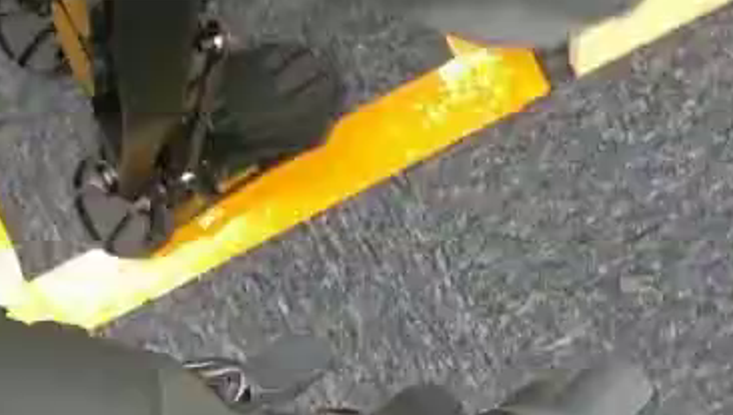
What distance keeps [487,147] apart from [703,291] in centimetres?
19.7

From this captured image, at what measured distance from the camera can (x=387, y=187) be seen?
0.693m

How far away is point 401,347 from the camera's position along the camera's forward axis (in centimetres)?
68.1

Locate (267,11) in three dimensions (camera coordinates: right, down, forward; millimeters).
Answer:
(-81, -163, 720)

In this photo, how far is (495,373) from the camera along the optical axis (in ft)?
2.179

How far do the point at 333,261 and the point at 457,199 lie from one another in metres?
0.111

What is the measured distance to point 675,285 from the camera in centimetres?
64.1

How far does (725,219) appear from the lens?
2.094ft

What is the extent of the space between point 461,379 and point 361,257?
12.3 centimetres

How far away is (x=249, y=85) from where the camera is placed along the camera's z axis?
0.696 meters

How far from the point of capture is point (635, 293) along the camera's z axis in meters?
0.647

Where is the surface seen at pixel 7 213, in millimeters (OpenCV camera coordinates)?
(-302, 4, 753)

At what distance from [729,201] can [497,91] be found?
0.197 m

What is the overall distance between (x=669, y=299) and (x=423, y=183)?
0.684 feet

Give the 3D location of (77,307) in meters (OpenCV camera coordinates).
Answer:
(-0.238, 0.082, 0.737)

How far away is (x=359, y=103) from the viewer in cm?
69.9

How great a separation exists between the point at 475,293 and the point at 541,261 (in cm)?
5.7

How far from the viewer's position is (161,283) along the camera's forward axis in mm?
721
